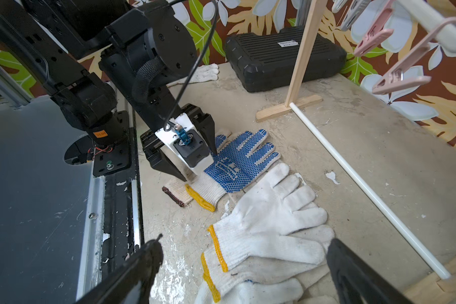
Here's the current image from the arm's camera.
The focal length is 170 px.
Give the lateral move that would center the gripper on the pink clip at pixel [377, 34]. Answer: 16.3 cm right to line up with the pink clip at pixel [377, 34].
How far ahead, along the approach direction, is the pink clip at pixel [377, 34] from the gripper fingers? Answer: About 18.4 cm.
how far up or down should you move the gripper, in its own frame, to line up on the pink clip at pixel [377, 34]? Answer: The up/down move of the end effector in its own frame that lines it up with the pink clip at pixel [377, 34] is 11.5 cm up.
